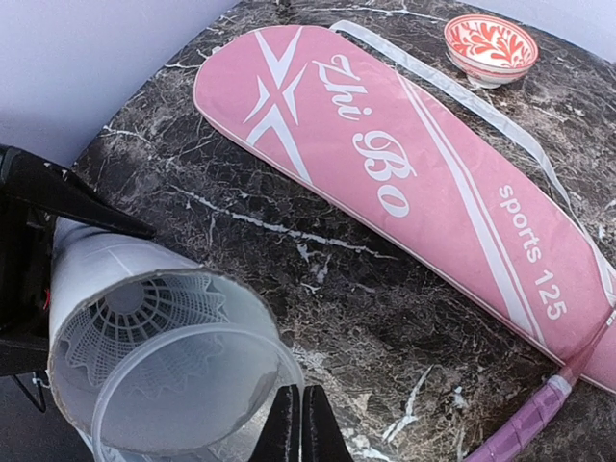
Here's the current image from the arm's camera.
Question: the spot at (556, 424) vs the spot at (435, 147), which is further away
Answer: Looks like the spot at (435, 147).

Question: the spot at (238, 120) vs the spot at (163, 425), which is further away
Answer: Looks like the spot at (238, 120).

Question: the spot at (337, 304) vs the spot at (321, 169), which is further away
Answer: Looks like the spot at (321, 169).

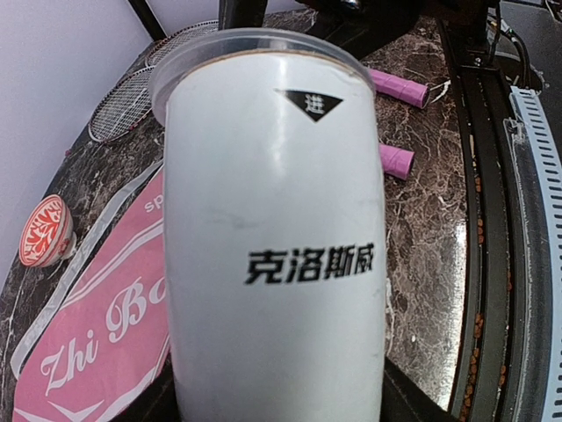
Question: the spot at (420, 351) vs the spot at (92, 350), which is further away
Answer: Looks like the spot at (92, 350).

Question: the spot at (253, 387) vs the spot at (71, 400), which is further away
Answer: Looks like the spot at (71, 400).

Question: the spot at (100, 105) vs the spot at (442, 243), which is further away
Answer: Looks like the spot at (100, 105).

